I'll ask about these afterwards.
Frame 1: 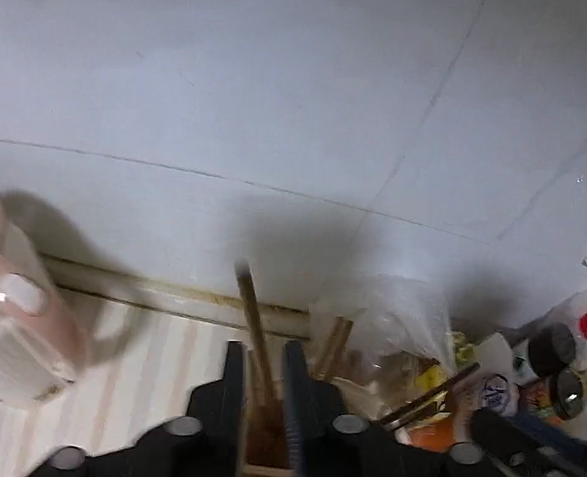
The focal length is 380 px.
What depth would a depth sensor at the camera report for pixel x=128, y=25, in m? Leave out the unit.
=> 0.184
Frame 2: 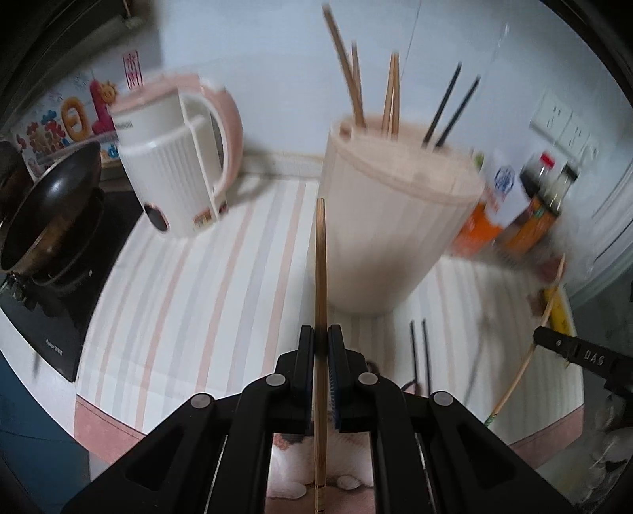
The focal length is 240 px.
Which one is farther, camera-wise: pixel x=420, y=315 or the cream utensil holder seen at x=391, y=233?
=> pixel x=420, y=315
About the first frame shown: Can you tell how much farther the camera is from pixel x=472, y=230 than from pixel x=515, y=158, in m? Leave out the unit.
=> 0.066
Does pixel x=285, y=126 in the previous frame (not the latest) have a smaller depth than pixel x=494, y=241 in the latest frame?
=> Yes.
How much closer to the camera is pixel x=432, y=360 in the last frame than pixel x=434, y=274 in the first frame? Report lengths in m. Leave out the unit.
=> 0.088
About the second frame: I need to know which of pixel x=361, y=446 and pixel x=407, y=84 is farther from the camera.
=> pixel x=407, y=84
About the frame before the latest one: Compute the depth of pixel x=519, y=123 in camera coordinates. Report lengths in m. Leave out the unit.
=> 0.220
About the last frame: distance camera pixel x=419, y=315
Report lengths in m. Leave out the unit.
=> 0.312
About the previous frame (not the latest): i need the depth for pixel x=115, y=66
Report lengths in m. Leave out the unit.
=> 0.207
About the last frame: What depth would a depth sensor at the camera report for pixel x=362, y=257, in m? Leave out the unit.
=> 0.210
